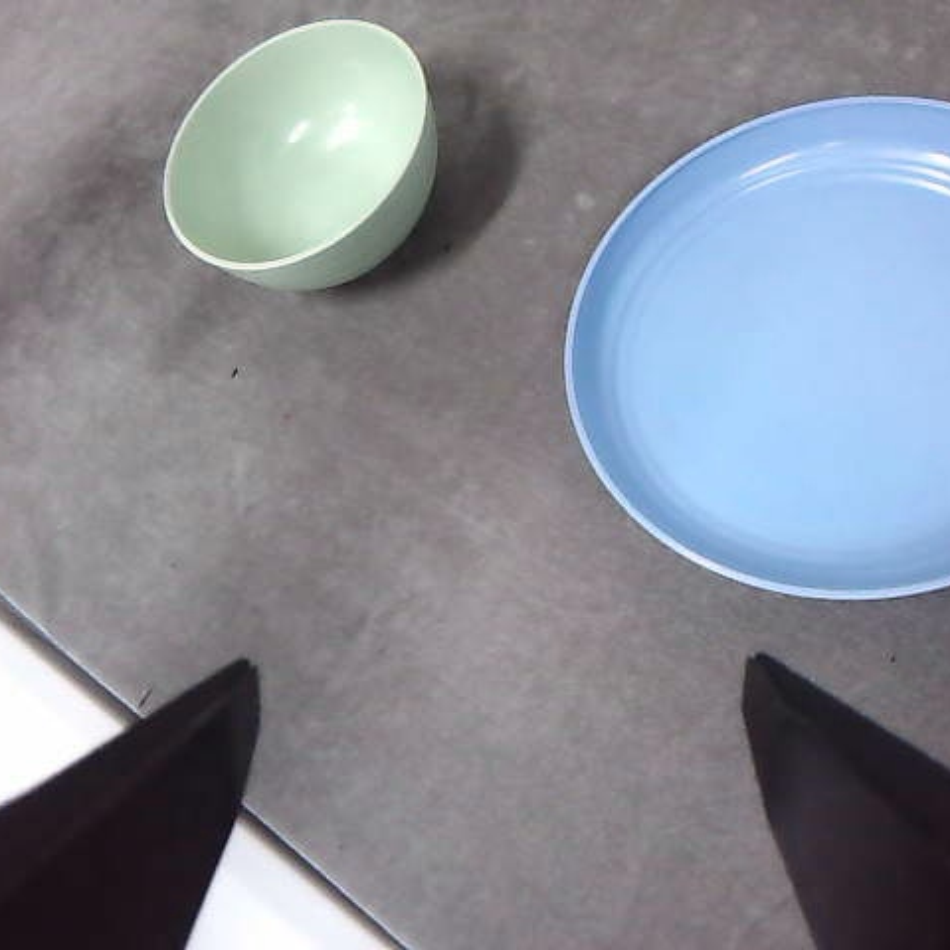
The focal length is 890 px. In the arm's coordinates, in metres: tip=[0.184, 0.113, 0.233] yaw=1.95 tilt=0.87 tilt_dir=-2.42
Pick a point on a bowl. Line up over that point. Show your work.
Bowl: pixel (301, 153)
Going straight down, the gripper lands at: (727, 811)
Error right in the image: about -0.182 m
Error up in the image: about 0.320 m
Image right, in the arm's axes = (cos(yaw), sin(yaw)) = (cos(1.95), sin(1.95)) = (-0.370, 0.929)
Image up, in the arm's axes = (-sin(yaw), cos(yaw)) = (-0.929, -0.370)
Move = error right * image right + error up * image up = -0.182 * (-0.370, 0.929) + 0.320 * (-0.929, -0.370) = (-0.230, -0.287) m
Target = tip + move = (0.184, 0.113) + (-0.230, -0.287) = (-0.046, -0.174) m
Distance to move = sqrt((-0.230)^2 + (-0.287)^2) = 0.368 m
Already lined up (within 0.02 m)? 0.368 >= 0.02, so no
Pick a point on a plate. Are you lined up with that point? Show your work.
Plate: pixel (850, 349)
Going straight down, the gripper lands at: (727, 811)
Error right in the image: about 0.063 m
Error up in the image: about 0.166 m
Image right, in the arm's axes = (cos(yaw), sin(yaw)) = (cos(1.95), sin(1.95)) = (-0.370, 0.929)
Image up, in the arm's axes = (-sin(yaw), cos(yaw)) = (-0.929, -0.370)
Move = error right * image right + error up * image up = 0.063 * (-0.370, 0.929) + 0.166 * (-0.929, -0.370) = (-0.178, -0.003) m
Target = tip + move = (0.184, 0.113) + (-0.178, -0.003) = (0.006, 0.110) m
Distance to move = sqrt((-0.178)^2 + (-0.003)^2) = 0.178 m
Lined up (within 0.02 m)? 0.178 >= 0.02, so no
